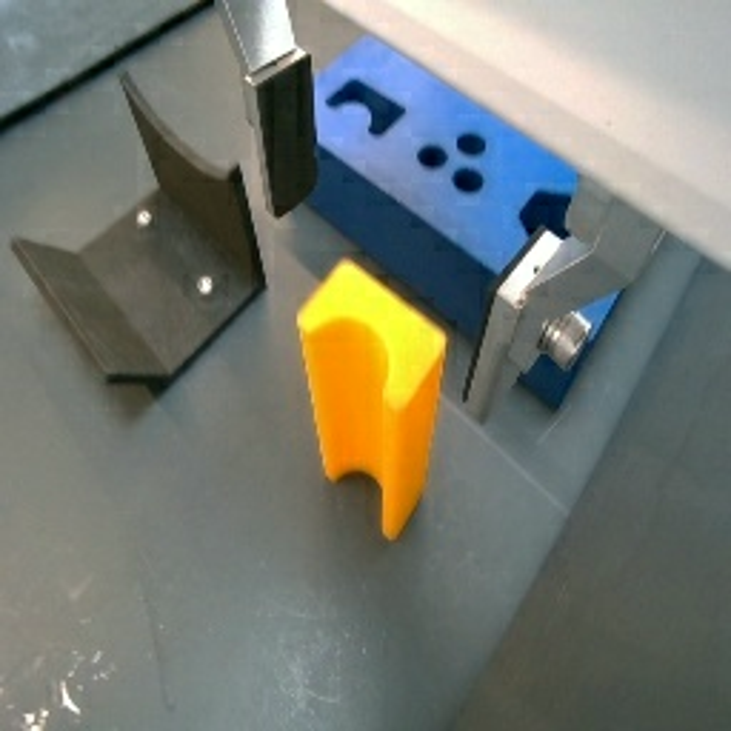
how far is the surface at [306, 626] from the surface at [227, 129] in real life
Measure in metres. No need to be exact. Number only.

0.31

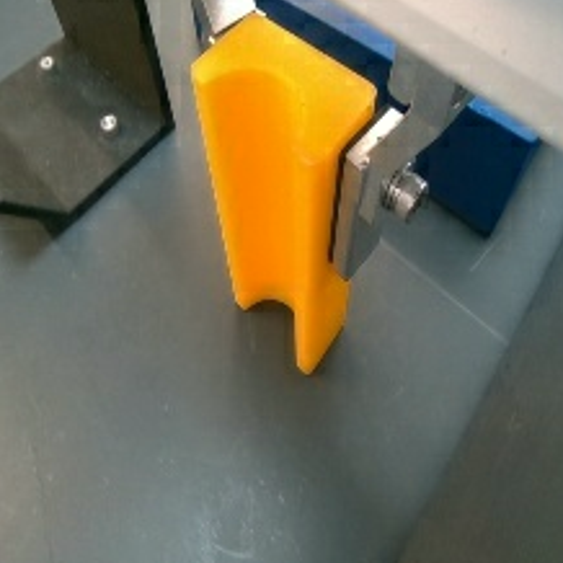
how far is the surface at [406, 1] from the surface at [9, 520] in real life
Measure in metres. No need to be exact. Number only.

0.20

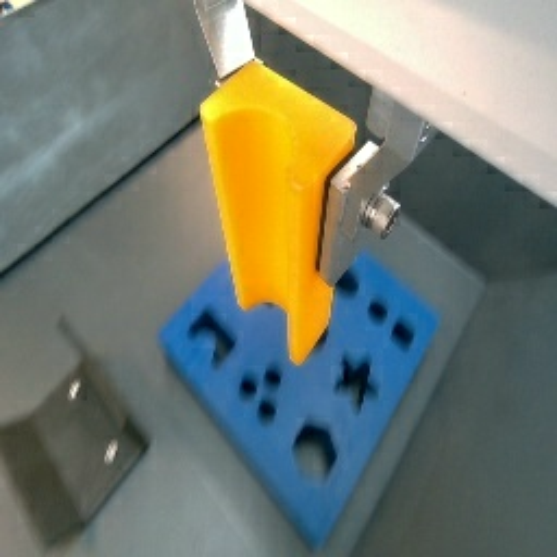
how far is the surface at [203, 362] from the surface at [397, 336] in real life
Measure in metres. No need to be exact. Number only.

0.22

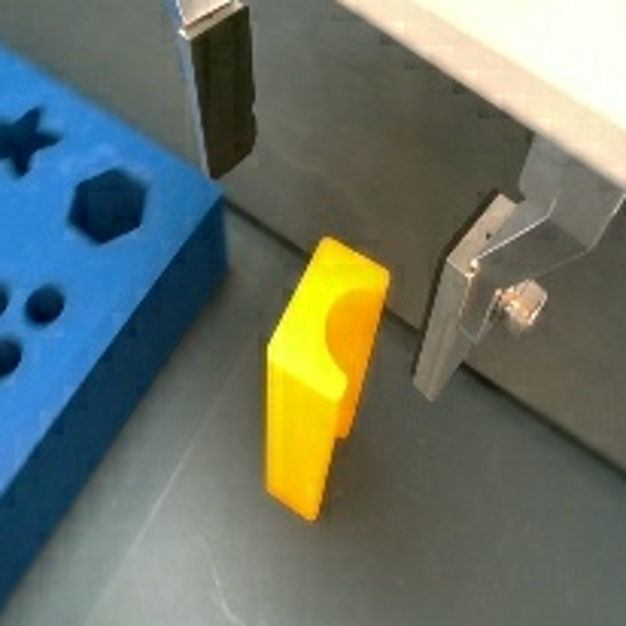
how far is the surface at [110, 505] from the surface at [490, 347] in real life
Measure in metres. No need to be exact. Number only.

0.21

